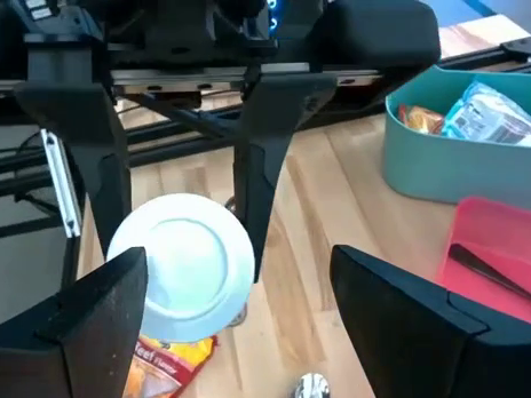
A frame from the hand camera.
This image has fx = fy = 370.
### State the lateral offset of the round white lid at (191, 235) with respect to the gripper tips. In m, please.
Just about 0.017 m to the left.

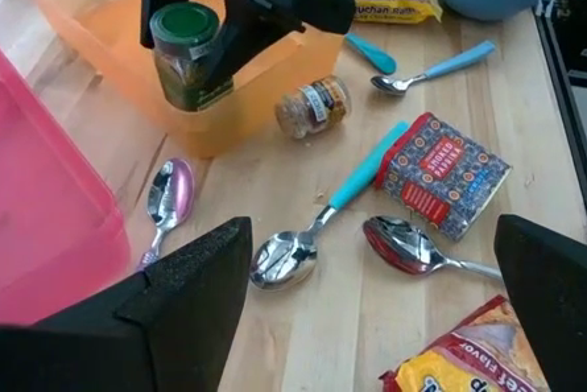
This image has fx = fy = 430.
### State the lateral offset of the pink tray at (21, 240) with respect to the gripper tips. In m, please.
Just about 0.229 m to the left.

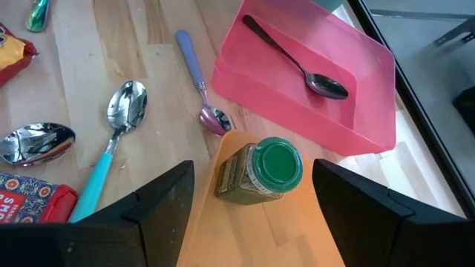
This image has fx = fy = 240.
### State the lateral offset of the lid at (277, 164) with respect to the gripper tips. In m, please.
Just about 0.021 m to the right.

